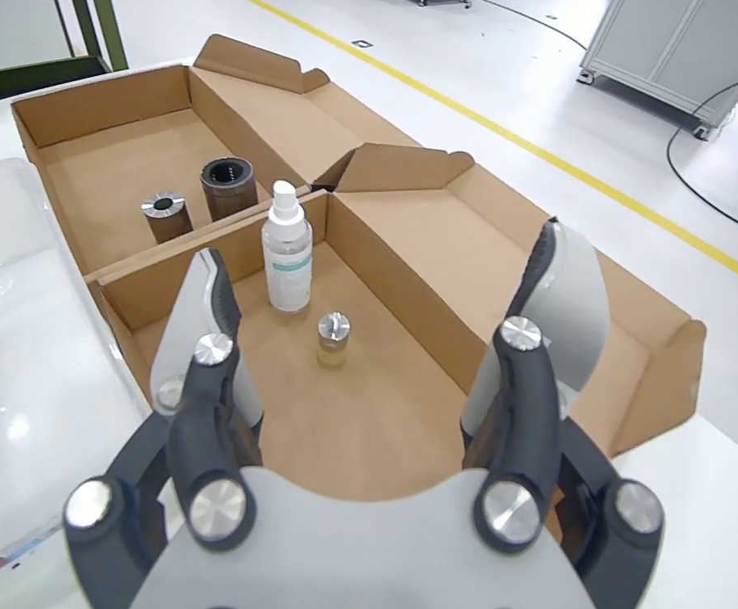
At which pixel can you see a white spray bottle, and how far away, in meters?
(288,260), 0.316 meters

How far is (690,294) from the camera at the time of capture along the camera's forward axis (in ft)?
4.39

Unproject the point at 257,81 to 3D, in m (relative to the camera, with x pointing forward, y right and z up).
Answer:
(0.579, -0.183, 0.353)

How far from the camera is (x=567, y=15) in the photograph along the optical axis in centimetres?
379.2

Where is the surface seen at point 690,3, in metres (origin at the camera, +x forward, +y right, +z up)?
(1.866, 1.903, 1.748)

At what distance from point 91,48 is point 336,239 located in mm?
1069

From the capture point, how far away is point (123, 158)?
477mm

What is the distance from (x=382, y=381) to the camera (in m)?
0.35

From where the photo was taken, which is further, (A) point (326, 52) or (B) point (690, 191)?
(A) point (326, 52)

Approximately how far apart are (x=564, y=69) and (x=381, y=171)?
120.71 inches

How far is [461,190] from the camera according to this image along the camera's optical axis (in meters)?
0.52

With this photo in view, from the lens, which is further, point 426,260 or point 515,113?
point 515,113

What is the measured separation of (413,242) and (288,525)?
1.083 feet

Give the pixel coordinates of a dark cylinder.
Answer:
[230,189]

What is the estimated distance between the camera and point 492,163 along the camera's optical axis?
1656 mm

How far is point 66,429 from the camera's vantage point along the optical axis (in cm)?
31.1

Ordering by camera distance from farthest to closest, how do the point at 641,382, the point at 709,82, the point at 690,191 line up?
the point at 709,82, the point at 690,191, the point at 641,382

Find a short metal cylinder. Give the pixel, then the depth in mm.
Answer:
[166,216], 368 mm

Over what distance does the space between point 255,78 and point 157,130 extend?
173 millimetres

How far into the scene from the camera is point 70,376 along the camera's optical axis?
1.089ft
